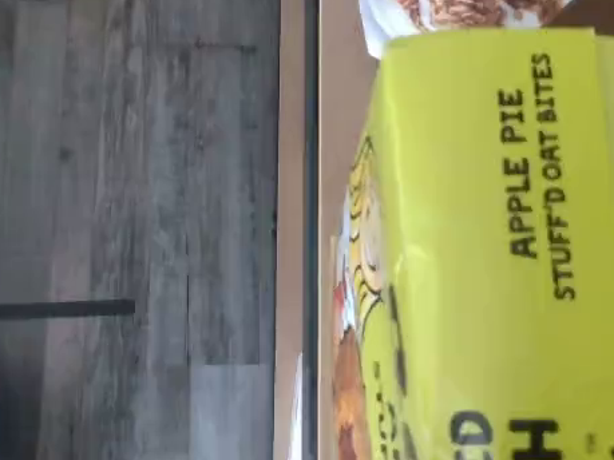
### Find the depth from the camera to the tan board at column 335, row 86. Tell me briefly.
Roughly 297 mm.

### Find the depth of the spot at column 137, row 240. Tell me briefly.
Roughly 1021 mm.

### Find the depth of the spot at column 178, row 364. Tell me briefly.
Roughly 986 mm.

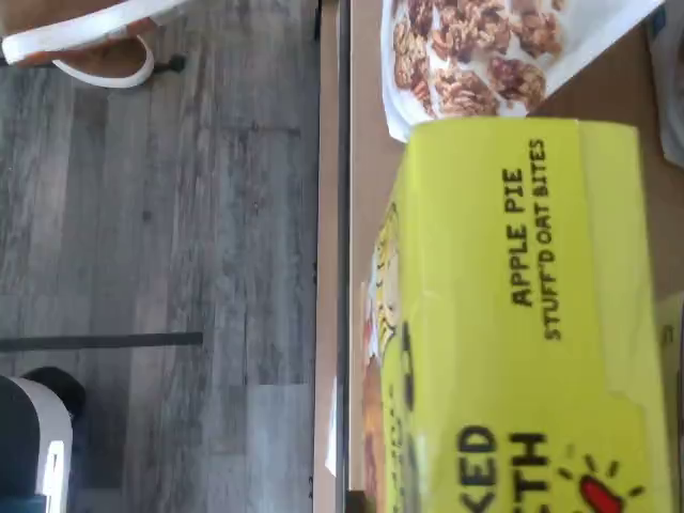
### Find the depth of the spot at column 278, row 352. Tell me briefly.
Roughly 998 mm.

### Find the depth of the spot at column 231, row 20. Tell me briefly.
Roughly 1141 mm.

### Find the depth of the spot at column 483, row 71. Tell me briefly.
Roughly 227 mm.

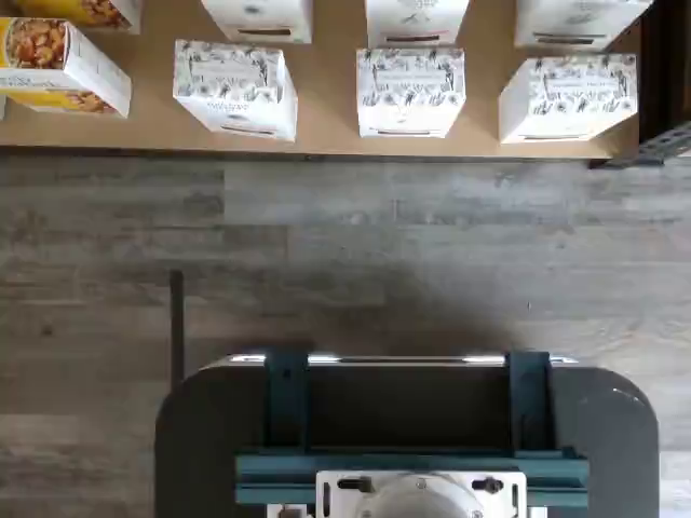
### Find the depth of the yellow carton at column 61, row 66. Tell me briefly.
Roughly 734 mm.

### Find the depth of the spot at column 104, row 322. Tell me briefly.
Roughly 1010 mm.

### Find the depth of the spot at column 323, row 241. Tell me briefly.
Roughly 1002 mm.

